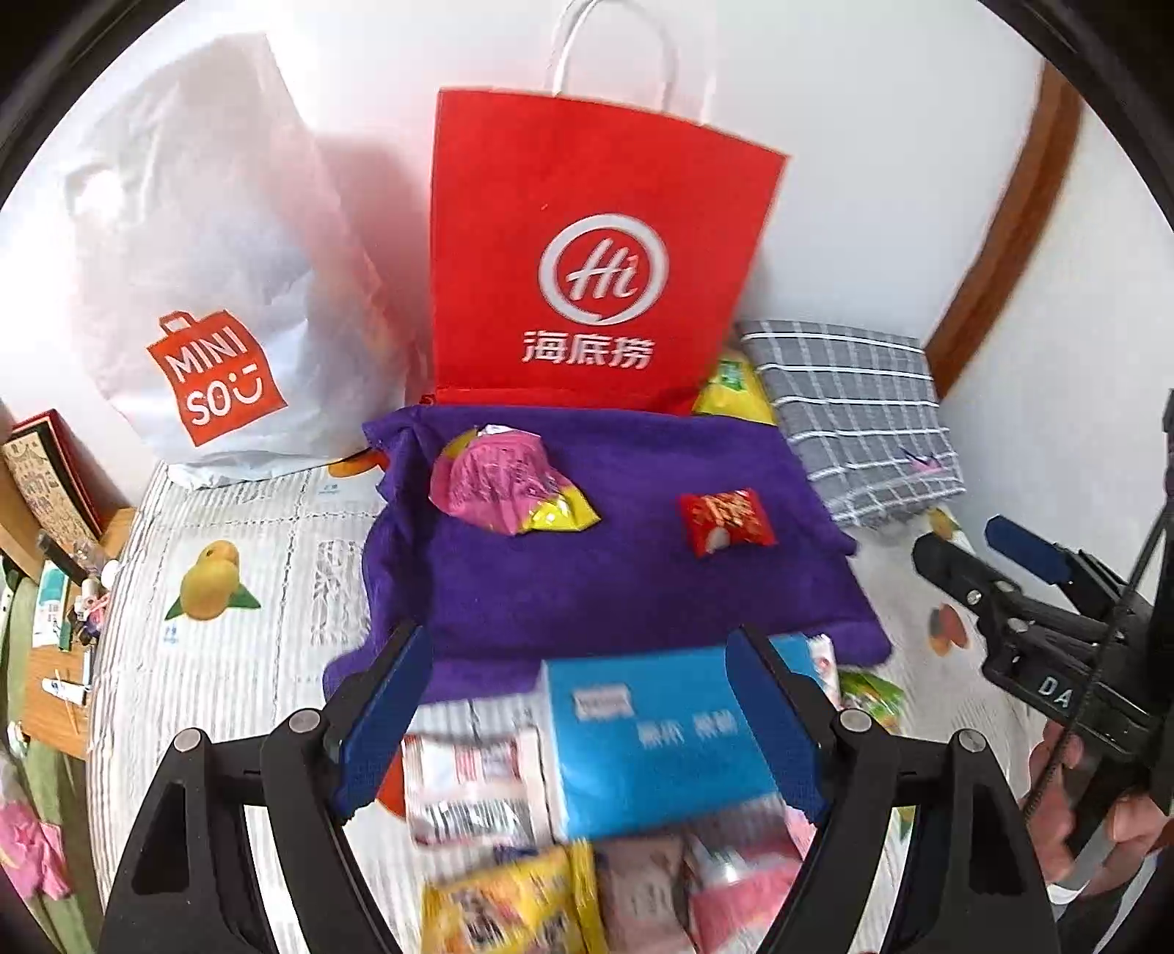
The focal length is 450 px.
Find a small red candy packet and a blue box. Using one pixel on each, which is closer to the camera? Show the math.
Small red candy packet: pixel (727, 519), depth ≈ 32.2 cm
Blue box: pixel (661, 734), depth ≈ 18.4 cm
Depths: 18.4 < 32.2
Closer to the camera: blue box
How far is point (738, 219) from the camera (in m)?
0.244
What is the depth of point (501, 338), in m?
0.298
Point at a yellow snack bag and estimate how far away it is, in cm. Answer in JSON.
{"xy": [734, 390], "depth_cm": 39.7}
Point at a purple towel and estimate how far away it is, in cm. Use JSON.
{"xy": [617, 573], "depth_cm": 30.3}
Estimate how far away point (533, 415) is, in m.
0.343
